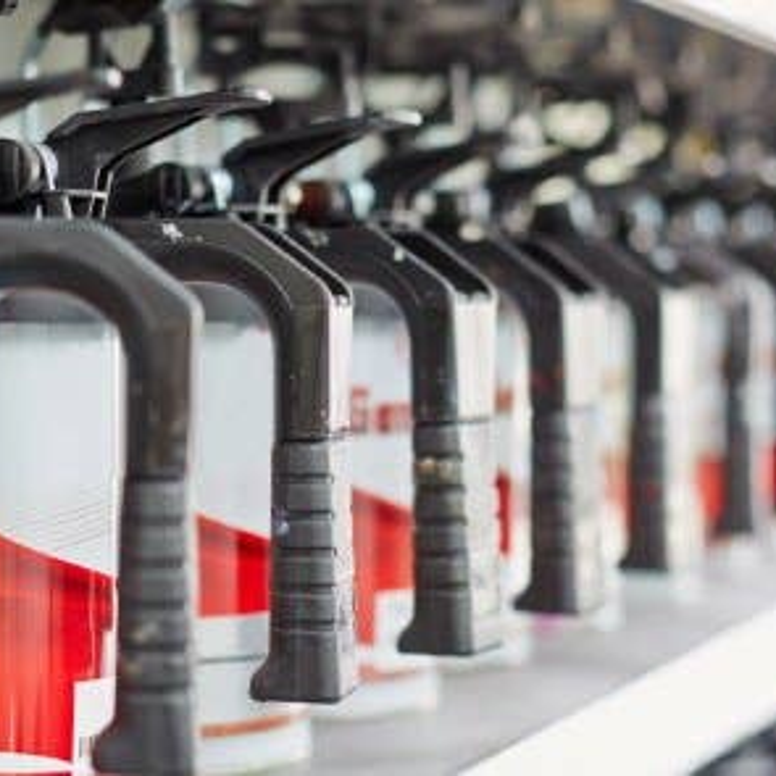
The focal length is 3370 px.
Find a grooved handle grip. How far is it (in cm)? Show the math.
Location: (311, 577)
Endpoints: (309, 701), (311, 443)
Size in pixels = √((311 - 309)² + (701 - 443)²) = 258 px
Actual size ≈ 6.8 cm
Depth = focal length · actual size / size in pixels = 3370 · 6.8 / 258 = 88.8 cm
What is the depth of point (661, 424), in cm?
119.2
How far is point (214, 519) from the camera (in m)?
0.964
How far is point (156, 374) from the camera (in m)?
0.789
